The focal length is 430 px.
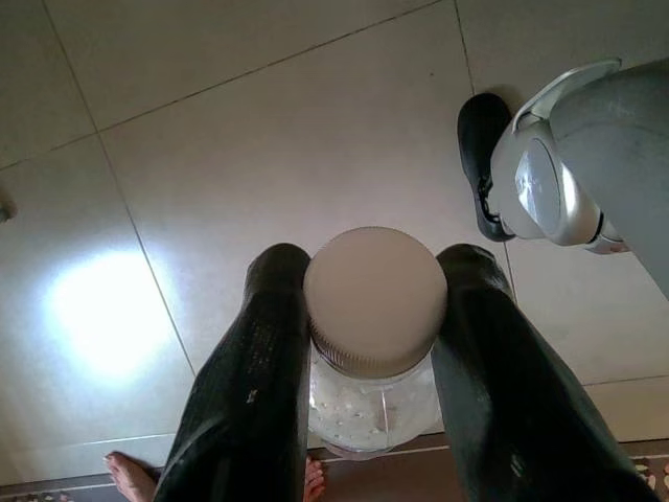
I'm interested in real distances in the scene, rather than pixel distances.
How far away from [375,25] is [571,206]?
0.436m

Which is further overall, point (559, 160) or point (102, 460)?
point (102, 460)

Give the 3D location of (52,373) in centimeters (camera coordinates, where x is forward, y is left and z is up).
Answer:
(87.2, 58.7, -25.5)

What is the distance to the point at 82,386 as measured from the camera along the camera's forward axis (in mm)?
871

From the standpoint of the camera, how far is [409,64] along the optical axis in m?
0.568

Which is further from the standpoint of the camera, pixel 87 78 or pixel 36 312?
pixel 36 312

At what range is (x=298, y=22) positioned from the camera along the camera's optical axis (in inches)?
22.34

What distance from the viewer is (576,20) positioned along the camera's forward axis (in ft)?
1.726

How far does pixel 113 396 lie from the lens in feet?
2.836

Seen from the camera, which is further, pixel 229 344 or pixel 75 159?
pixel 75 159

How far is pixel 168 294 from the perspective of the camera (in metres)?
0.754

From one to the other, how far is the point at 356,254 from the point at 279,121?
57.2 cm

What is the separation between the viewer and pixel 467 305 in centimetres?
7.1

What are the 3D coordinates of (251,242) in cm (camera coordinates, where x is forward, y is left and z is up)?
(69.2, 14.0, 1.3)

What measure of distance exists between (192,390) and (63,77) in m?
0.760

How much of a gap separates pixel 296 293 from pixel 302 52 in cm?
57.6

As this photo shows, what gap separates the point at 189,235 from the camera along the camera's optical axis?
2.324 ft

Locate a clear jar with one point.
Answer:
(375, 303)
